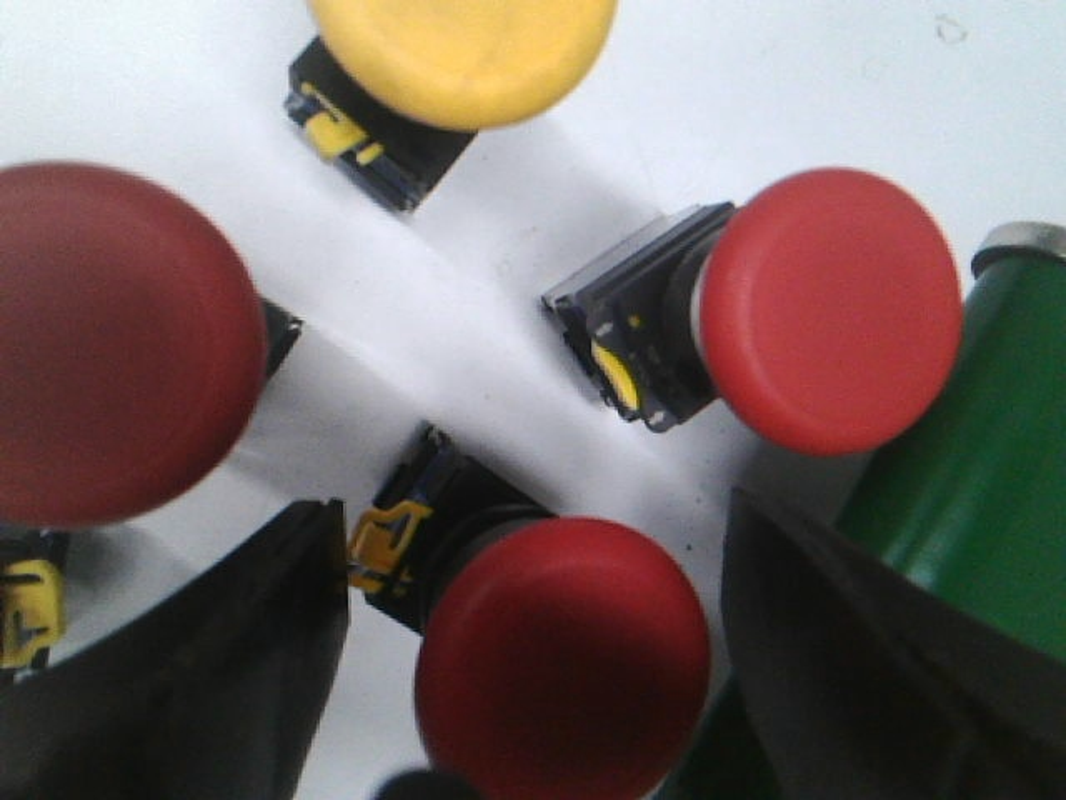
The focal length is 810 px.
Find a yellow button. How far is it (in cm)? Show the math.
Position in the image: (460, 65)
Edges: (342, 65), (592, 65)
Span in the image = 592 - 342 = 250 px
Actual span ≈ 3.0 cm
Distance = focal length · actual span / span in the image = 810 · 3.0 / 250 = 9.7 cm
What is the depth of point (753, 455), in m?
0.190
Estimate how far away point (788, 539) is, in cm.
10.3
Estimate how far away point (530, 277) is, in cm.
17.5
